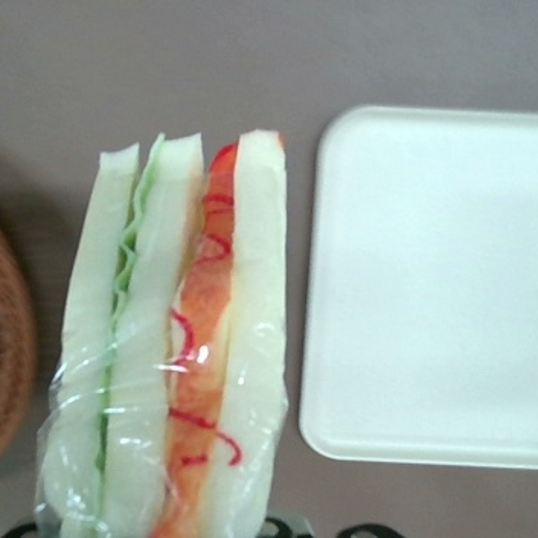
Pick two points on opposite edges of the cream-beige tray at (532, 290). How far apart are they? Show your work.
Real size ~ 27.0 cm
Opposite edges: (514, 468), (528, 115)
Size in pixels = sqrt((528 - 514)**2 + (468 - 115)**2) = 353 px
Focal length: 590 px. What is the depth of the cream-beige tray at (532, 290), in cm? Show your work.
Distance = focal length * real size / size in pixels = 590 * 27.0 / 353 = 45.1 cm
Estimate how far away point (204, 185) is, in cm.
13.2
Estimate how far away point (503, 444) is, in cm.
46.1
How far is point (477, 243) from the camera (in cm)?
41.6
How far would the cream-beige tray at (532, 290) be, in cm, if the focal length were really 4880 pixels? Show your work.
Distance = focal length * real size / size in pixels = 4880 * 27.0 / 353 = 373.3 cm
